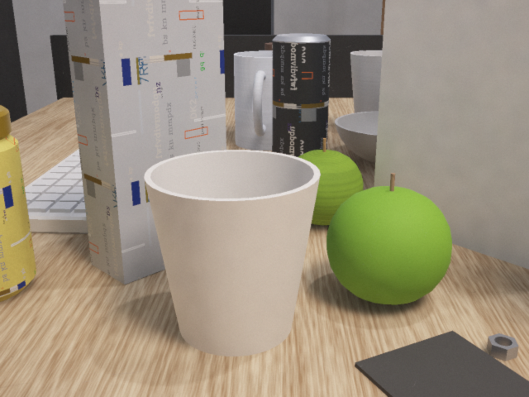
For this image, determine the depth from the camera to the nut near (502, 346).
29.0 cm
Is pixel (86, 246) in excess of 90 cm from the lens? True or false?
False
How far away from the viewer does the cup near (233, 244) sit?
26.5 cm
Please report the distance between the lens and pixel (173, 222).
26.9 cm
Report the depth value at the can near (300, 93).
52.9 cm
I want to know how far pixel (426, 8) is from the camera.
40.0 cm
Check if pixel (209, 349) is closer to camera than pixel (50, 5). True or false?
True
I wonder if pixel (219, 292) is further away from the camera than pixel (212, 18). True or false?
False
